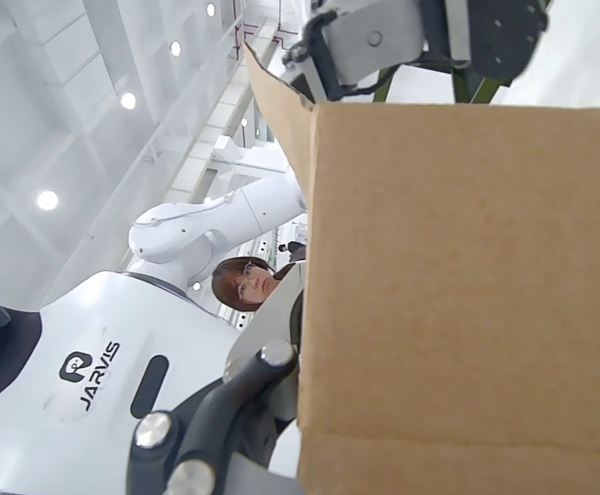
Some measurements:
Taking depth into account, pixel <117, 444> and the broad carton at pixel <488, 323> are 0.41 m apart.
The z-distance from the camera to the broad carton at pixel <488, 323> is 0.06 m.
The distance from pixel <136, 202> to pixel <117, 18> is 2.37 m.
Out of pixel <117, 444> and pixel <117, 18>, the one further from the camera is pixel <117, 18>.
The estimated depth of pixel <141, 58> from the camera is 4.75 m.
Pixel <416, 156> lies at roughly 0.08 m from the camera.
